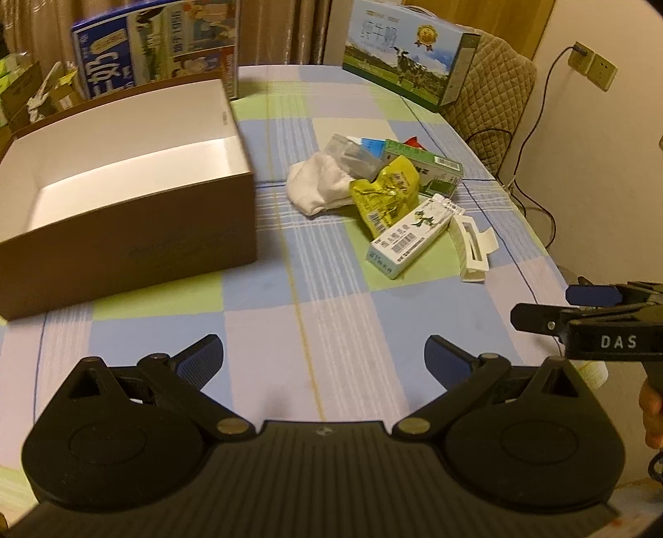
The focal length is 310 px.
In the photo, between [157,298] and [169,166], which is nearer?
[157,298]

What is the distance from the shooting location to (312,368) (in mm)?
263

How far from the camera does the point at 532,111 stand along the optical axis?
0.77 m

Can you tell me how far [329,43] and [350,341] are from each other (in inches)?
59.71

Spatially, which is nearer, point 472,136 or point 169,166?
point 169,166

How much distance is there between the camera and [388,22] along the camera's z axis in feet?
1.69

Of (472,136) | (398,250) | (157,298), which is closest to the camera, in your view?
(157,298)

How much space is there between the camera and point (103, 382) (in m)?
0.07

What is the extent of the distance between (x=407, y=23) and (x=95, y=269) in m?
0.69

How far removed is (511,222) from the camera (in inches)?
16.56

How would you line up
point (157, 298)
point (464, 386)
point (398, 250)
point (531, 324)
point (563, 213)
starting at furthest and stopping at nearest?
1. point (563, 213)
2. point (398, 250)
3. point (157, 298)
4. point (531, 324)
5. point (464, 386)

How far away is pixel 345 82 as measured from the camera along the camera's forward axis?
626mm

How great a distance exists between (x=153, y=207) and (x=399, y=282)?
0.829 ft

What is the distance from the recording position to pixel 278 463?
1.94 inches

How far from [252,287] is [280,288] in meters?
0.03

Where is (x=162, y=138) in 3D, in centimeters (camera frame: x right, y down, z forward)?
(-24.3, -18.8, 39.4)

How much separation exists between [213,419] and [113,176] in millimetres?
453

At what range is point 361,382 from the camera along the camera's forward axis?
0.850 feet

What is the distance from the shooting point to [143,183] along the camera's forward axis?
0.37 metres

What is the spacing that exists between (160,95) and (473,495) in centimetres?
47.5

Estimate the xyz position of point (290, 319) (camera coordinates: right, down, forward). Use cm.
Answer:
(-3.2, 5.4, 28.9)

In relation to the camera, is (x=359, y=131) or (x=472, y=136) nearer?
(x=359, y=131)

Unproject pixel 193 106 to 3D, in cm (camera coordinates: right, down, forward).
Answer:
(-18.7, -22.3, 37.4)
